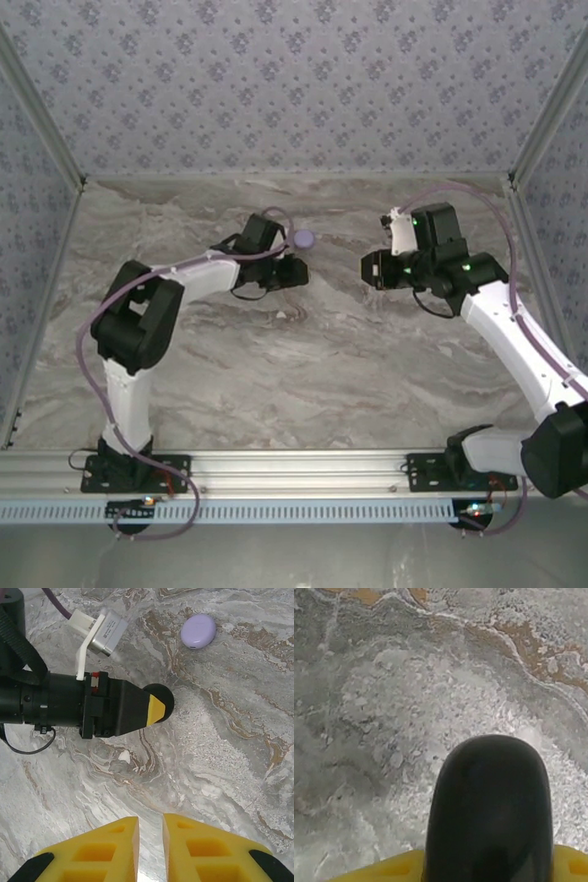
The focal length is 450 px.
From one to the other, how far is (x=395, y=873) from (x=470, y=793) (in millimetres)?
21

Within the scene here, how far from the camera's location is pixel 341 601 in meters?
0.11

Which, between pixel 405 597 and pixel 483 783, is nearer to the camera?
pixel 483 783

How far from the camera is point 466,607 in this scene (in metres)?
0.13

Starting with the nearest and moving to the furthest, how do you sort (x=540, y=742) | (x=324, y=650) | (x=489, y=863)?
(x=489, y=863) < (x=324, y=650) < (x=540, y=742)

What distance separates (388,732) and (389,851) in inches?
1.29

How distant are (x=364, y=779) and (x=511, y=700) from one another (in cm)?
5.4

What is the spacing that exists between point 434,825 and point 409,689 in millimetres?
62

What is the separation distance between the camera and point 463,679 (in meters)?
0.13

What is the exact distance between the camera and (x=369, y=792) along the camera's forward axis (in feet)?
0.40

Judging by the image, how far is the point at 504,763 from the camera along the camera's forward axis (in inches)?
2.88

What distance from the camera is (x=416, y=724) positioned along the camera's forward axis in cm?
12.7

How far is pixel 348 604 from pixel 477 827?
0.239 feet

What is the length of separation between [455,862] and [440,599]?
0.276 feet

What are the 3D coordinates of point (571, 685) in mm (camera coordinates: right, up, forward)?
(47, 18, 157)

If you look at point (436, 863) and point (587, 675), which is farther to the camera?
point (587, 675)

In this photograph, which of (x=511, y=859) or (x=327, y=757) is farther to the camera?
(x=327, y=757)

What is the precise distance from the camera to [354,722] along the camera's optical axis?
0.386 ft

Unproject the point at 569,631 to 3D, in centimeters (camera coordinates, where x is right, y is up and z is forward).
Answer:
(4.6, 3.7, 15.4)

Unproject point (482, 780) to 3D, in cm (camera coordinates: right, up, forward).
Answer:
(0.7, -0.7, 7.1)

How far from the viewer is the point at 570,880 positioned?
0.07 metres

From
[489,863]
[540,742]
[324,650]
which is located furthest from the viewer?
[540,742]

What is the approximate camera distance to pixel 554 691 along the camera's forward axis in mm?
153
